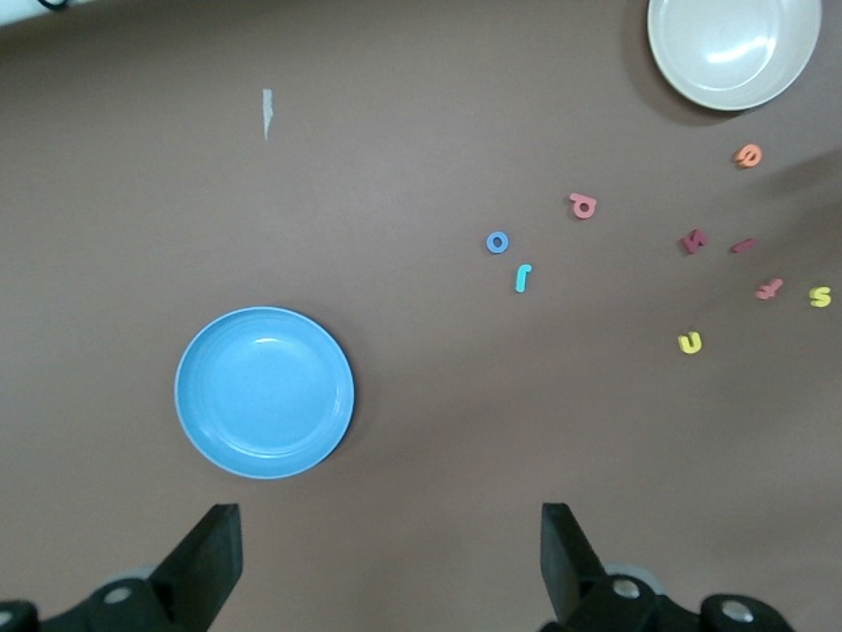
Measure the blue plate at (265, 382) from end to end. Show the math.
True size ≈ 19.6 cm
Opposite edges: (175, 393), (353, 393)
Apparent size = 353 - 175 = 178 px
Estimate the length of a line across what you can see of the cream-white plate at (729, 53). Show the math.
True size ≈ 18.1 cm
Opposite edges: (654, 55), (809, 55)
Apparent size = 809 - 654 = 155 px
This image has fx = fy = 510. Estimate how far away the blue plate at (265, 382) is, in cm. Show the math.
Distance = focal length * true size / apparent size = 510 * 19.6 / 178 = 56.2 cm
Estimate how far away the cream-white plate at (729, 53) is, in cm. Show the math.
Distance = focal length * true size / apparent size = 510 * 18.1 / 155 = 59.6 cm
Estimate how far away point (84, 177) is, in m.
0.554
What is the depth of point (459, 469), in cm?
61.5
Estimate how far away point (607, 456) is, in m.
0.627
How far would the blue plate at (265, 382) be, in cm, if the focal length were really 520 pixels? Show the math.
Distance = focal length * true size / apparent size = 520 * 19.6 / 178 = 57.3 cm
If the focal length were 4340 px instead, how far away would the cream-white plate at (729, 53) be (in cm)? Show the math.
Distance = focal length * true size / apparent size = 4340 * 18.1 / 155 = 506.8 cm
